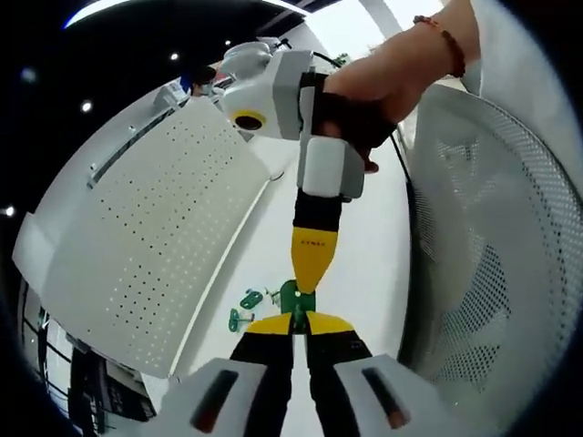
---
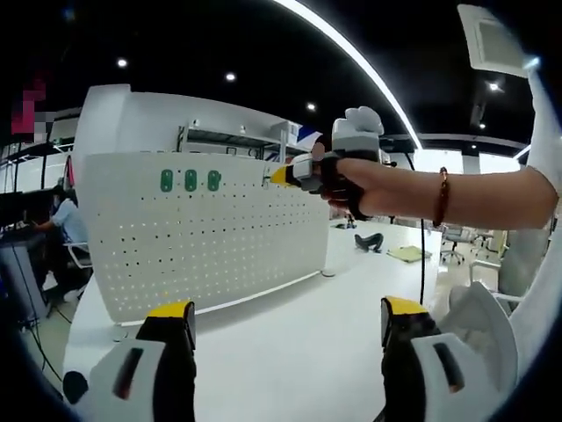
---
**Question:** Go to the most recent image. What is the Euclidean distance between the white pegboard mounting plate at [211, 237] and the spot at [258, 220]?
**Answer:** roughly 13.0 cm

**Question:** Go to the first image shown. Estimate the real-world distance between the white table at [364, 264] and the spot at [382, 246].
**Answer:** Around 3.5 cm, point to point.

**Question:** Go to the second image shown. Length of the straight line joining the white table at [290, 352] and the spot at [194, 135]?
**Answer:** My estimate is 259.1 cm.

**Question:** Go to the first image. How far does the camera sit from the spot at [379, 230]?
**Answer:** 27.2 cm or so.

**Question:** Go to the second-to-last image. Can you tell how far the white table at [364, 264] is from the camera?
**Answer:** That's 25.2 cm.

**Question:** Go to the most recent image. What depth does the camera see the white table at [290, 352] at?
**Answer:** That's 28.6 cm.

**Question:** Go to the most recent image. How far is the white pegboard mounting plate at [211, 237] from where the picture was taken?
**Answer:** 38.8 cm.

